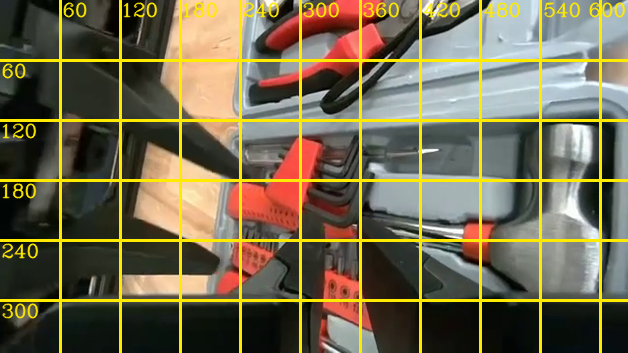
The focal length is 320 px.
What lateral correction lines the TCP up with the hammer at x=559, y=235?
54 mm to the right.
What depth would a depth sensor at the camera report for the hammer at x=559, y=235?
84 mm.
